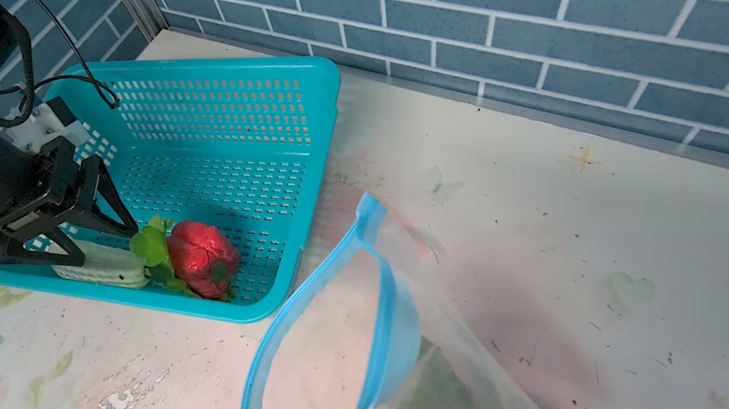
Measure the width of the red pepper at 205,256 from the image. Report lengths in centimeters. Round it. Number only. 7
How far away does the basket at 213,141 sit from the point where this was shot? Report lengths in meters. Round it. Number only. 0.51
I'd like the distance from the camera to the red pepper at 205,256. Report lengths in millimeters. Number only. 386
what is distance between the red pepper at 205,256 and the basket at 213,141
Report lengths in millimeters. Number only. 186
